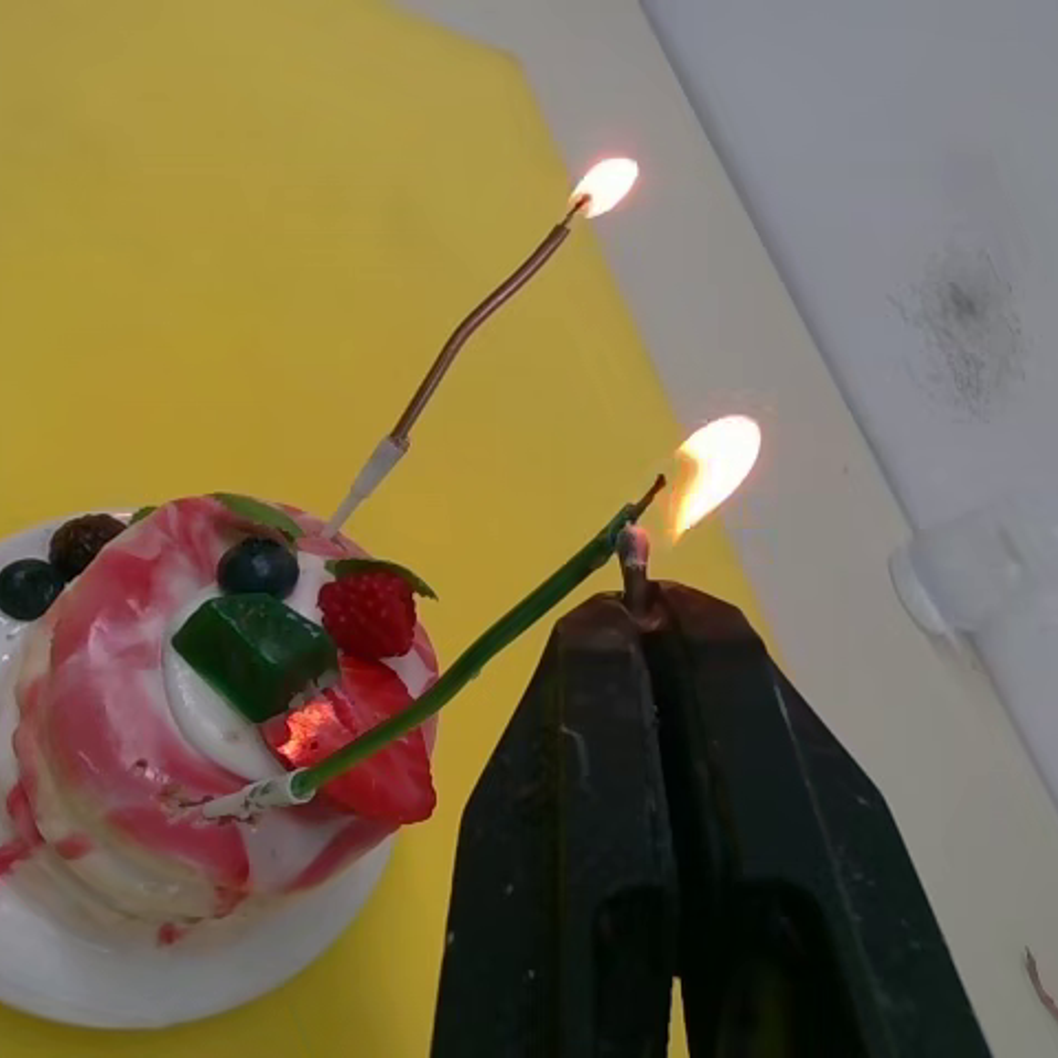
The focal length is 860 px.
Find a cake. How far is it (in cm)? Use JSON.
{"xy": [148, 721], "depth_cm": 14.5}
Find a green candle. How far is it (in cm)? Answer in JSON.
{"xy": [358, 748], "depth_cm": 12.8}
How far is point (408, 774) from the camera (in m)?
0.15
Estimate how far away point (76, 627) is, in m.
0.15
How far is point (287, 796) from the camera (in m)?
0.13
